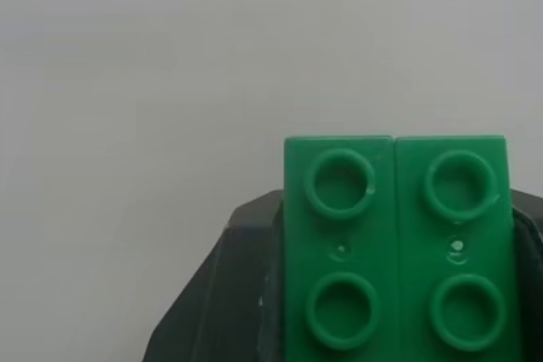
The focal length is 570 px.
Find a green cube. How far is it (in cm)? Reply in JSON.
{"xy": [340, 198], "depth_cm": 8.1}
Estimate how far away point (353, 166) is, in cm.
8.1
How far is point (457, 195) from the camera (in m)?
0.08
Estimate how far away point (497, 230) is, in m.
0.08
